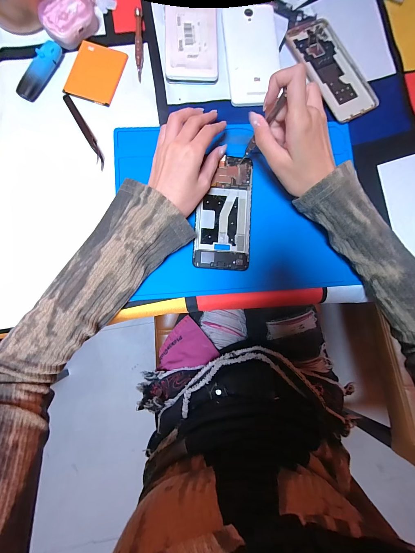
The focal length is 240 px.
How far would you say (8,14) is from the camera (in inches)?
12.19

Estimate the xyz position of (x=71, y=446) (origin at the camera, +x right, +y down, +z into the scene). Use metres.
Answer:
(-0.547, 0.683, 0.970)

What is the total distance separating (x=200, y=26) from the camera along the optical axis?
0.335m

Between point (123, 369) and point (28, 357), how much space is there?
2.867 ft

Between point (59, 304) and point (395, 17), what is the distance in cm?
62.4

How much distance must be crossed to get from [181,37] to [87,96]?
15.1 centimetres

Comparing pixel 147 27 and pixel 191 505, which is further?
pixel 147 27

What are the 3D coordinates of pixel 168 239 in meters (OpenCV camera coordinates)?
(-0.045, -0.042, 0.278)

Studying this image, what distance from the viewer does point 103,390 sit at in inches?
40.05

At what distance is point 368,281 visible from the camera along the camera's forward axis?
0.296m

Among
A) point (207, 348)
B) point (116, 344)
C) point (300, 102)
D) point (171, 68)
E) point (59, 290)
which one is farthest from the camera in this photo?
point (116, 344)

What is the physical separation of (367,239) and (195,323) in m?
0.322

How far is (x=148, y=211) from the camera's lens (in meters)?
0.266

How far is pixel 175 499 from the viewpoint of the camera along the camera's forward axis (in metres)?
0.227

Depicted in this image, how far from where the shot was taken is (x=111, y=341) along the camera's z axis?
3.439 ft

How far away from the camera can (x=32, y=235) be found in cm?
45.8

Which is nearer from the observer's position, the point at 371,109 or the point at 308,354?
the point at 371,109

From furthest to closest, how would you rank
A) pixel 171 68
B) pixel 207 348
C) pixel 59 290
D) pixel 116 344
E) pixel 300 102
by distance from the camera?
pixel 116 344
pixel 207 348
pixel 171 68
pixel 59 290
pixel 300 102

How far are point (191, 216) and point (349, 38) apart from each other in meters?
0.359

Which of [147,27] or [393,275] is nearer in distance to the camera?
[393,275]

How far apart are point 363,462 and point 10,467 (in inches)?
55.39

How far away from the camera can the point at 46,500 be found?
0.903 meters

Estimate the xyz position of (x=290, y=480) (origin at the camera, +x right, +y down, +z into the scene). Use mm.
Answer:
(87, 213, 252)
